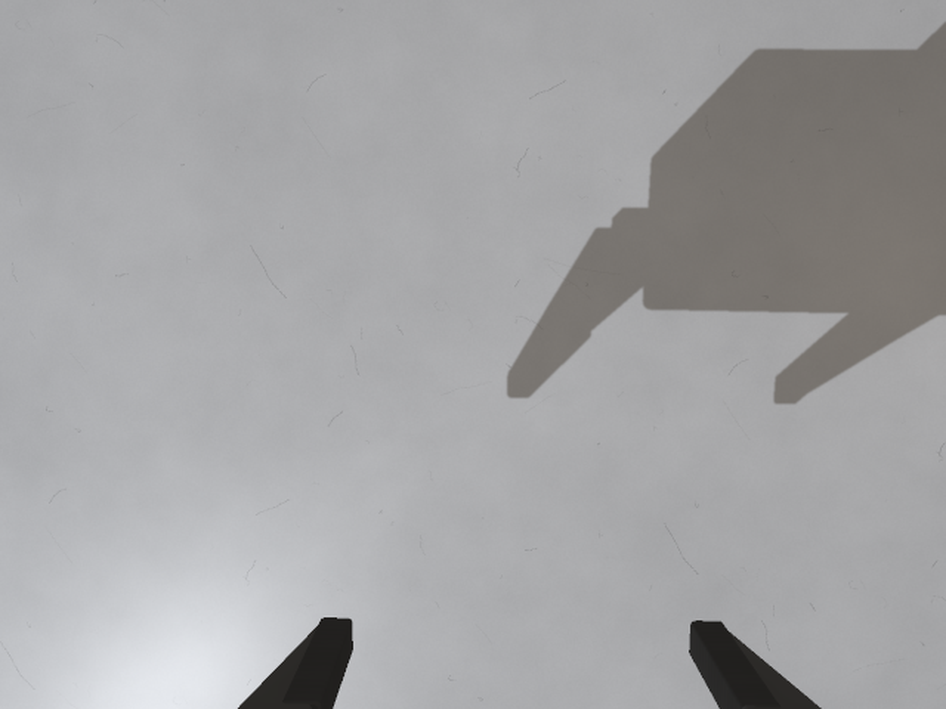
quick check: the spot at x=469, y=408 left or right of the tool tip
left

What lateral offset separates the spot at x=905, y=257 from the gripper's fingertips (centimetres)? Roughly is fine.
right: 14 centimetres

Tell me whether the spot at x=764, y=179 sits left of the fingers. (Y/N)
N

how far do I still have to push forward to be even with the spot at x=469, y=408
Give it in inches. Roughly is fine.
3 inches

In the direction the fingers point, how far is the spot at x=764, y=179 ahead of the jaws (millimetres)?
81 millimetres

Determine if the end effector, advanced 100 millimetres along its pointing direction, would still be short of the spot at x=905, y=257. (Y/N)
N

